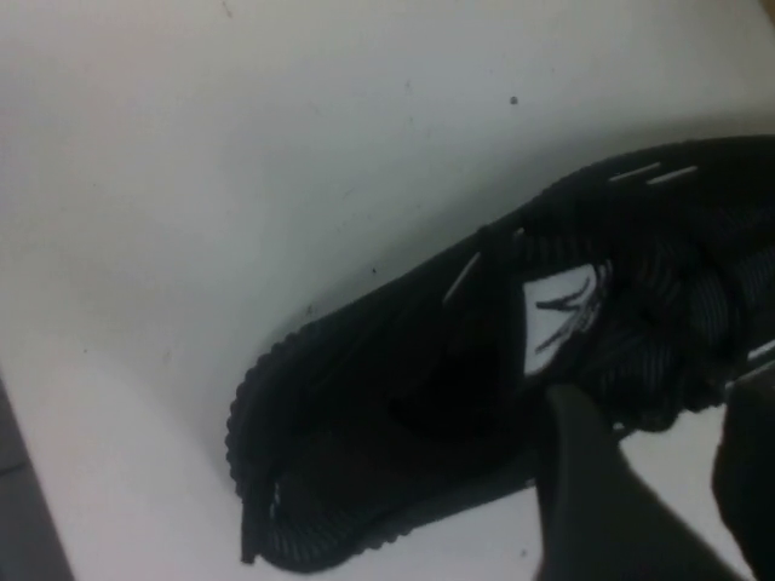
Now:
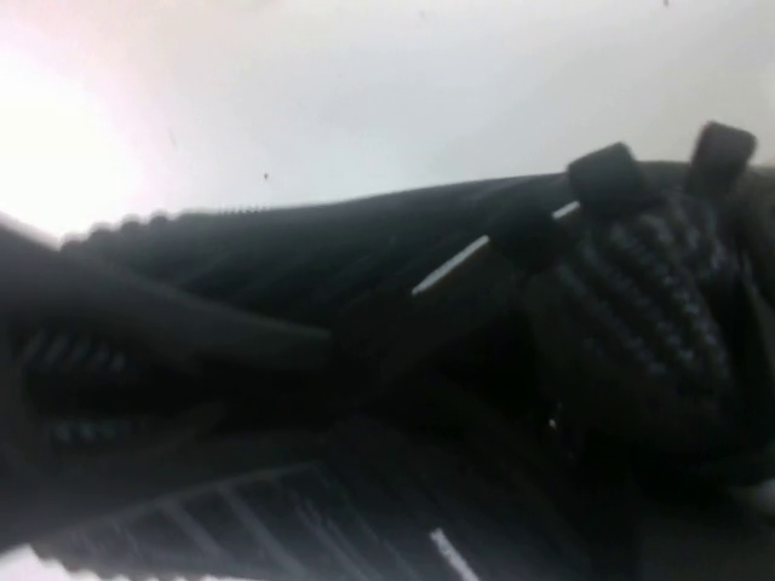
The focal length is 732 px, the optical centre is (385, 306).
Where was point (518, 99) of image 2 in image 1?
out of view
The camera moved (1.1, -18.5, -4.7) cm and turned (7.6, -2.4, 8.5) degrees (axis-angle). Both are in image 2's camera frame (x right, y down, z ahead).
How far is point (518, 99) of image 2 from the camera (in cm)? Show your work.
Same point in image 1: out of view, so can't triangulate
Estimated depth ≈ 51.4 cm
